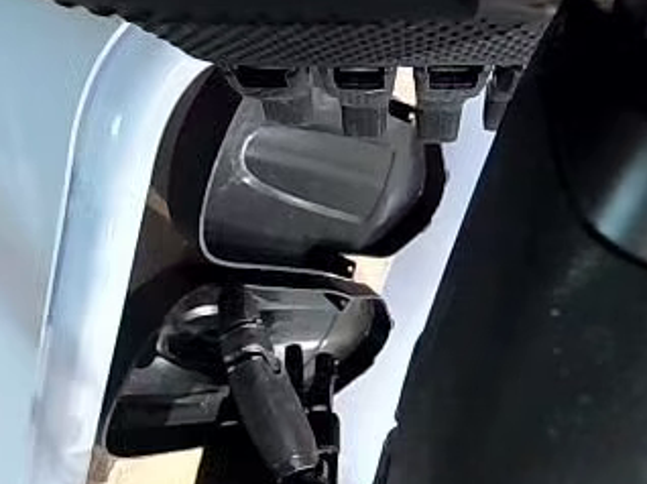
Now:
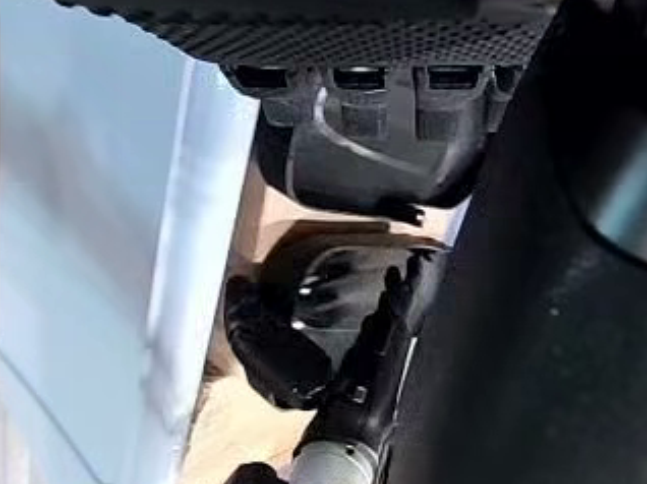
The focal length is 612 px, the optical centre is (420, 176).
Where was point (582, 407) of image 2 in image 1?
on the gripper
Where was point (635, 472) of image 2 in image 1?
on the gripper
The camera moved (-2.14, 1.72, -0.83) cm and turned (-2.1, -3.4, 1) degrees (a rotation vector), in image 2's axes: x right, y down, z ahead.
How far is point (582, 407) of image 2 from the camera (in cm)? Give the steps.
Match in image 1: it moves with the camera, so can't triangulate
Estimated depth ≈ 6.7 cm
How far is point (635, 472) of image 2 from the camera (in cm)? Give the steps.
Match in image 1: it moves with the camera, so can't triangulate
Estimated depth ≈ 6.9 cm
